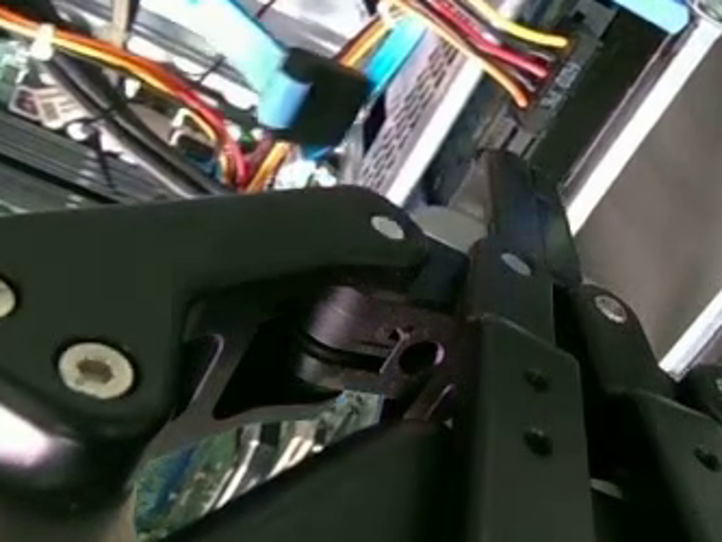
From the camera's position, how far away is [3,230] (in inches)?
3.27

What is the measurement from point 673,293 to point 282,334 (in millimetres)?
182

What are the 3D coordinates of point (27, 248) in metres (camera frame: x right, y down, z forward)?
(-0.031, -0.002, 0.082)

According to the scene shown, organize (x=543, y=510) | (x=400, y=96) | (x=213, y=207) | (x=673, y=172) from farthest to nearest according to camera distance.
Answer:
(x=673, y=172), (x=400, y=96), (x=213, y=207), (x=543, y=510)

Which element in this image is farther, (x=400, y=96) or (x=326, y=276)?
(x=400, y=96)

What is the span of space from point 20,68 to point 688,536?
1.028ft

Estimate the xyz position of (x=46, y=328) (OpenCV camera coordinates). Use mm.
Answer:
(-26, 5, 75)

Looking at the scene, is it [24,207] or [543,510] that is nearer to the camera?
[543,510]

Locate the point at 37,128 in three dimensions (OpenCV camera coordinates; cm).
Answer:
(-12.1, -5.4, 33.6)

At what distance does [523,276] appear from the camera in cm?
12.4

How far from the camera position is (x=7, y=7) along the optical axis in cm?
23.5

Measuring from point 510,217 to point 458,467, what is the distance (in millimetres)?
66

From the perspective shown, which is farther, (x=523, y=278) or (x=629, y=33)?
(x=629, y=33)

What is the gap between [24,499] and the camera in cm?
7.3

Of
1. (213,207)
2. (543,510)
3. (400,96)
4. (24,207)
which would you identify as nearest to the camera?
(543,510)

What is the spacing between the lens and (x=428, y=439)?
0.09 meters

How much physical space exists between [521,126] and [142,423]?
13.3 cm

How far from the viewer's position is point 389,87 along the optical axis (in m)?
0.27

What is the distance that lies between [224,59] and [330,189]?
0.24 meters

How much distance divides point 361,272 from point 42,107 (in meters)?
0.24

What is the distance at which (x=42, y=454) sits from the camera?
70mm

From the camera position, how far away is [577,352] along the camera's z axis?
11.8 cm

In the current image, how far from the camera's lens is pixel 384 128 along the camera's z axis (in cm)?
25.3
